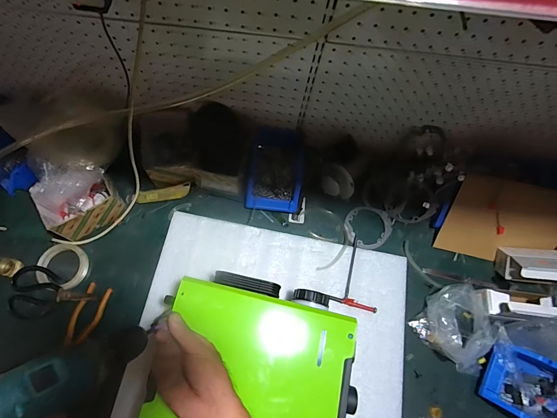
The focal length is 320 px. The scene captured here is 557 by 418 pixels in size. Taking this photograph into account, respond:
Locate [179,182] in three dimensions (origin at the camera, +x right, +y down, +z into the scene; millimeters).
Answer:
(-229, -61, 720)

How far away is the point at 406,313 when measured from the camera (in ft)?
2.26

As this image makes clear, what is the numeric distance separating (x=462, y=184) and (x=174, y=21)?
2.057ft

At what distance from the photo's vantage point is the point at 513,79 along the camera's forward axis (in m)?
0.56

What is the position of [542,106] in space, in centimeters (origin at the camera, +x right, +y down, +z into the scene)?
(47.5, -18.5, 62.2)

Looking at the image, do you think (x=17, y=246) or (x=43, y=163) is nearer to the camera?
(x=43, y=163)

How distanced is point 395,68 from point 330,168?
0.23 metres

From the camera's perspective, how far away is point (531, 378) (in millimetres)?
659

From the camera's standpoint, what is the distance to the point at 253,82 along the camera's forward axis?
24.12 inches

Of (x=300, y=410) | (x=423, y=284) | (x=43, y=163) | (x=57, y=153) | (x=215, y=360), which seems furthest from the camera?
(x=423, y=284)

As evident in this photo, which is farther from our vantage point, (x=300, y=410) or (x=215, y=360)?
(x=300, y=410)

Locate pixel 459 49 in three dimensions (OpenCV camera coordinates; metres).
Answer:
(0.276, -0.245, 0.517)

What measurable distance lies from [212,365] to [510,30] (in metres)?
0.61

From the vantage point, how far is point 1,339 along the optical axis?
0.59m

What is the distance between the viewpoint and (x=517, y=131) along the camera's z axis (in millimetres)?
687

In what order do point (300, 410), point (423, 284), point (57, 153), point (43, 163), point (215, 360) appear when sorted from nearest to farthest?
1. point (215, 360)
2. point (300, 410)
3. point (43, 163)
4. point (57, 153)
5. point (423, 284)

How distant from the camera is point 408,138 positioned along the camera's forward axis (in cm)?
72.3

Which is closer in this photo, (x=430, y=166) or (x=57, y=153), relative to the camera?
(x=57, y=153)

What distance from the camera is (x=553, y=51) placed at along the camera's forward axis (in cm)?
51.4

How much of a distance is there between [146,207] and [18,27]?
0.40 metres

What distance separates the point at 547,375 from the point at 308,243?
0.51 metres

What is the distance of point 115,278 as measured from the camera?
2.161ft

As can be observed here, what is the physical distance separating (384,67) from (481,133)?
0.29 m
